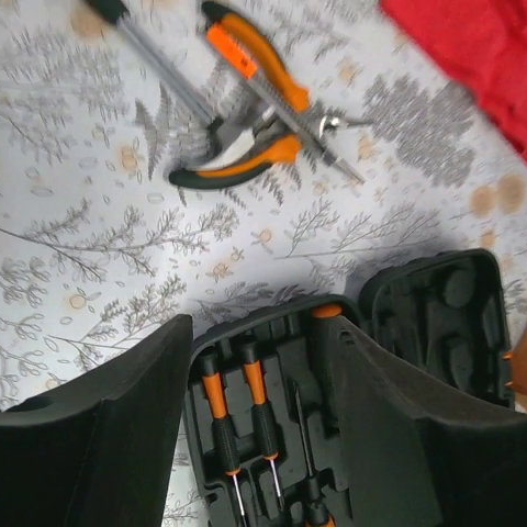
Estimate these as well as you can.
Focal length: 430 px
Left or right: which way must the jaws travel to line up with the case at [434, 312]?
right
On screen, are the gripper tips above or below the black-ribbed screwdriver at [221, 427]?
above
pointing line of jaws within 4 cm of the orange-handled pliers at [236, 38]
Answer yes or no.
yes
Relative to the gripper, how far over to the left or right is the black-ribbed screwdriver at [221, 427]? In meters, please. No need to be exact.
left by 0.03 m
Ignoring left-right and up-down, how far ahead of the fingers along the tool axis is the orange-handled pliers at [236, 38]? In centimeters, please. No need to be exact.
~21 cm
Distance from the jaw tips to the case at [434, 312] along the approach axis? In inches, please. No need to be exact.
~5 in
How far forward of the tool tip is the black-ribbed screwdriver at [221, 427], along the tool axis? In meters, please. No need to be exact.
~0.02 m
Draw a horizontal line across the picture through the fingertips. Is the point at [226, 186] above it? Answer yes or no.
yes
